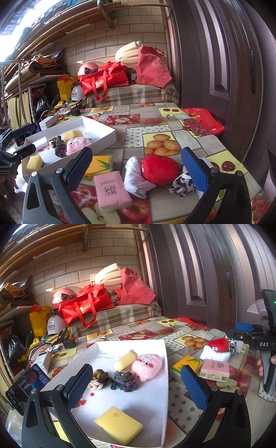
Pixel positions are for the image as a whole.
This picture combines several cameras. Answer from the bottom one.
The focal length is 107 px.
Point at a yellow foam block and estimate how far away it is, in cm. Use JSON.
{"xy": [126, 361], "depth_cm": 23.0}
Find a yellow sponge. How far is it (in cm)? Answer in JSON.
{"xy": [119, 425], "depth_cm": 10.4}
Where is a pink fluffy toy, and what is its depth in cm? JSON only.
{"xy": [148, 367], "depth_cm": 21.2}
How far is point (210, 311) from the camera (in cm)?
62.3
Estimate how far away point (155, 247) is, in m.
0.693
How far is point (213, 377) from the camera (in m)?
0.171
